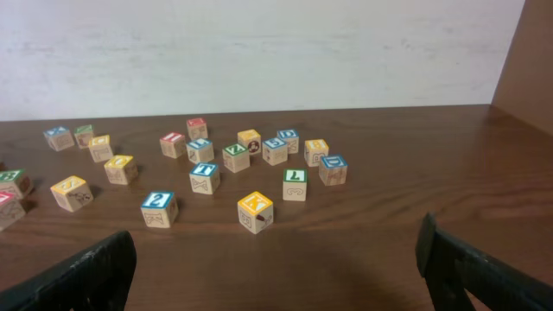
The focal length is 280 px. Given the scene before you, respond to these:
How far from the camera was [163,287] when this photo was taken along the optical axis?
0.865 ft

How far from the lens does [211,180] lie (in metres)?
0.367

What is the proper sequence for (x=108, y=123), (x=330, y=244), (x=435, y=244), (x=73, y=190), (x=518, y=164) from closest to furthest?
1. (x=435, y=244)
2. (x=330, y=244)
3. (x=73, y=190)
4. (x=518, y=164)
5. (x=108, y=123)

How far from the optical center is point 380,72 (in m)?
0.598

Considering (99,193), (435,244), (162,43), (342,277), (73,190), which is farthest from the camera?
(162,43)

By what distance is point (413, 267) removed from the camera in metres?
0.279

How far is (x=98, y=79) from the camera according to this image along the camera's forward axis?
1.848ft

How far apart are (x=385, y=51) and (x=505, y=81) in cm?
28.7

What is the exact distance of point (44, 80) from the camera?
0.556 m

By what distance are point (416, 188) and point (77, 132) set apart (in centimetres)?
54.9

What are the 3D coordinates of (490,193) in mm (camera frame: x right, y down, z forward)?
(293, 54, 376)

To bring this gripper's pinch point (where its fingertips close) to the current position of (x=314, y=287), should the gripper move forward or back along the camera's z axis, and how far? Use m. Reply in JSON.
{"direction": "forward", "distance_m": 0.167}

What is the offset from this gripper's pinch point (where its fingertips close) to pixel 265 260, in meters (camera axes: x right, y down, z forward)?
(-0.008, 0.074, 0.193)

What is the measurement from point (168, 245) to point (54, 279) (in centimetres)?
26.1

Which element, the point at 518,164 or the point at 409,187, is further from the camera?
the point at 518,164

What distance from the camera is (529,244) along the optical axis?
302 mm

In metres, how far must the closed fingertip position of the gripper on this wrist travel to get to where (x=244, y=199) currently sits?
0.231

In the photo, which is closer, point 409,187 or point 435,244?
point 435,244

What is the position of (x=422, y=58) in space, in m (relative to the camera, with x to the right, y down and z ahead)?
(0.313, -0.203, 0.588)

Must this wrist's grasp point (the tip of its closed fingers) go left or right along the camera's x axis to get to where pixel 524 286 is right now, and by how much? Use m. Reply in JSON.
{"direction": "right", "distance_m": 0.053}

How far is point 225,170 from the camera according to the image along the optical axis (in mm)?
426

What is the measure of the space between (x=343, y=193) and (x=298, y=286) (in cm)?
15.5

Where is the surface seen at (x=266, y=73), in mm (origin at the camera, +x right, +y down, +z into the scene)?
(-15, -167, 581)

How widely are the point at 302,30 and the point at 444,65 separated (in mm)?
320

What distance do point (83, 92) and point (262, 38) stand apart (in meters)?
0.384

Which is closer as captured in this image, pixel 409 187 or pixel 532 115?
pixel 409 187

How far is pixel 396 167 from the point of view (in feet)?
1.420
